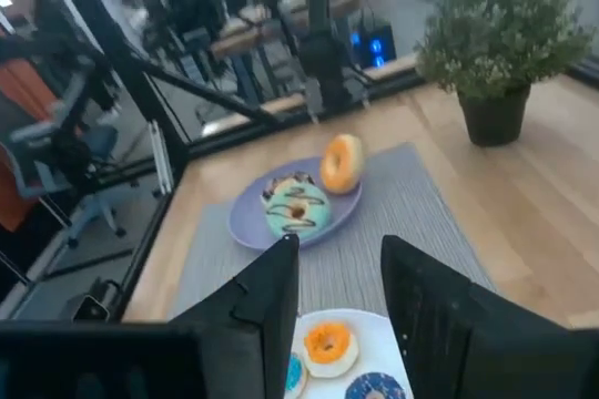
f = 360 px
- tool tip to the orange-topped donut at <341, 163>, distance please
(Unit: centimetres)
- 39.4 cm
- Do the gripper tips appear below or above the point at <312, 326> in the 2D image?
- above
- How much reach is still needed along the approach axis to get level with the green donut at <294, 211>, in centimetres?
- 32.8 cm
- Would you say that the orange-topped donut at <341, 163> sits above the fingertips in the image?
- yes
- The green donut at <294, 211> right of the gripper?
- no
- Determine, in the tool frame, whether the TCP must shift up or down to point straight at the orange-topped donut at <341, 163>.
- down
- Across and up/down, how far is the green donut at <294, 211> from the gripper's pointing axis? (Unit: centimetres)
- left: 2.8 cm / down: 11.8 cm
